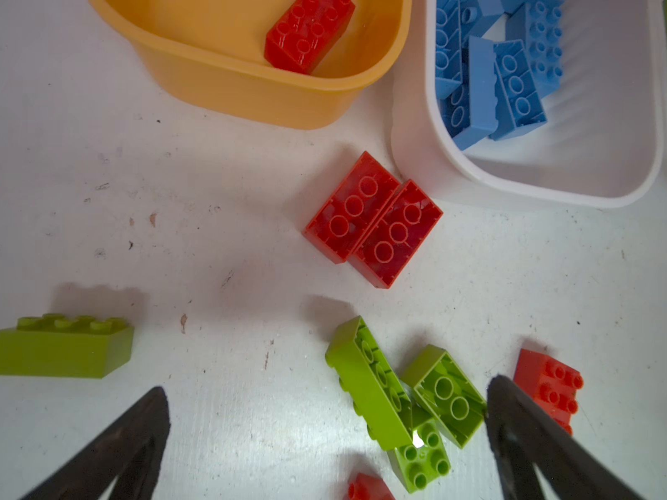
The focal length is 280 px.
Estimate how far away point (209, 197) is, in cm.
18.5
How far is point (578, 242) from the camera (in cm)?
23.5
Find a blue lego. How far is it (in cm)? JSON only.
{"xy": [520, 110], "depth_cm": 21.5}
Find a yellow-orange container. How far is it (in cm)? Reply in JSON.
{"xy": [225, 28], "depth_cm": 19.7}
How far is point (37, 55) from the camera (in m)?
0.17
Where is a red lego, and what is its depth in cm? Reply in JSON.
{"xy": [550, 381], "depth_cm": 19.6}
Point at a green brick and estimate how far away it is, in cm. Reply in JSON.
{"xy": [53, 346], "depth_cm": 13.4}
